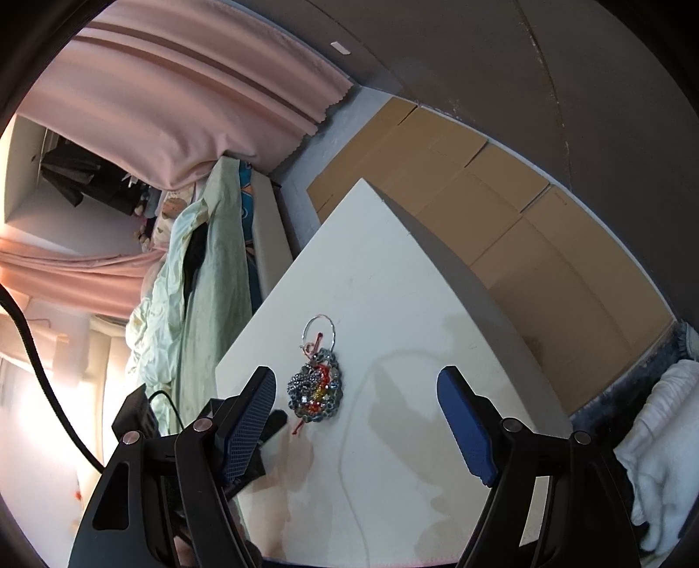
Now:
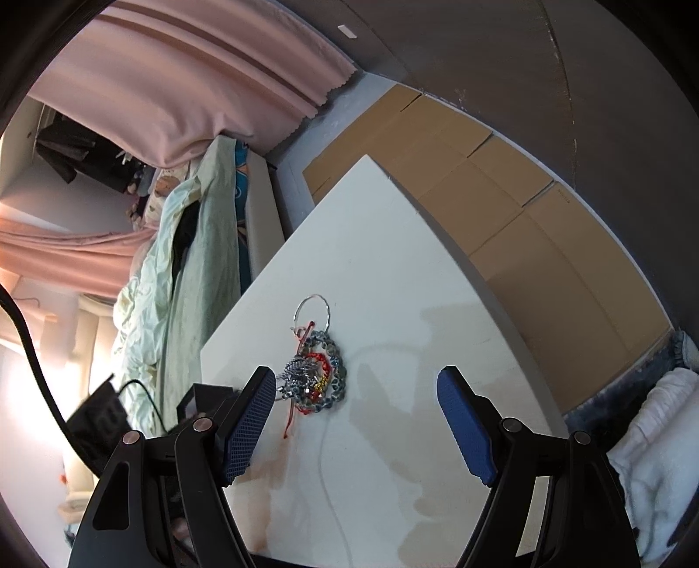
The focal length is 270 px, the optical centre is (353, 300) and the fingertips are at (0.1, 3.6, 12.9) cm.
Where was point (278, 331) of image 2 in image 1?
[288, 348]
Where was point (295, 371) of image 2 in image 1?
[302, 383]
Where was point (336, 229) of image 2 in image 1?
[337, 251]
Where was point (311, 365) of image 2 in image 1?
[318, 377]
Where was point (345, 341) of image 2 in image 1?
[349, 356]
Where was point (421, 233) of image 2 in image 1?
[414, 253]
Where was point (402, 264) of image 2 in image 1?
[399, 282]
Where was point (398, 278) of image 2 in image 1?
[395, 295]
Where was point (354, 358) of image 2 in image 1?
[359, 373]
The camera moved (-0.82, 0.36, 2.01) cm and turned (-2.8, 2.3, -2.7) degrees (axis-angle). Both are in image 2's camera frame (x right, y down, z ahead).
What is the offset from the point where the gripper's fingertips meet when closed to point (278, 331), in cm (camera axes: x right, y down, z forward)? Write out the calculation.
In image 1: (288, 348)
Lens distortion: small
Corrected for the turn = (288, 348) rotated by (2.8, -2.3, 2.7) degrees = (275, 332)
Disparity in x = 275 - 278 = -3 px, too small to triangulate
Depth ~ 28.9 cm
Right of the camera ~ -8.2 cm
Down from the camera ~ 3.4 cm
From the fingertips = (right, down, depth) - fingertips = (-8.2, 3.4, 28.9) - (0.1, 3.6, 12.9) = (-8.3, -0.2, 16.0) cm
Is that point where the fingertips would close? no
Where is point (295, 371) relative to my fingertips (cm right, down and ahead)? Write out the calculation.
In image 1: (302, 383)
Lens distortion: small
Corrected for the turn = (302, 383) rotated by (2.8, -2.3, 2.7) degrees = (288, 367)
Disparity in x = 288 - 295 = -7 px, too small to triangulate
Depth ~ 23.3 cm
Right of the camera ~ -5.3 cm
Down from the camera ~ 6.3 cm
From the fingertips = (right, down, depth) - fingertips = (-5.3, 6.3, 23.3) - (0.1, 3.6, 12.9) = (-5.4, 2.7, 10.4) cm
Is that point where the fingertips would close? no
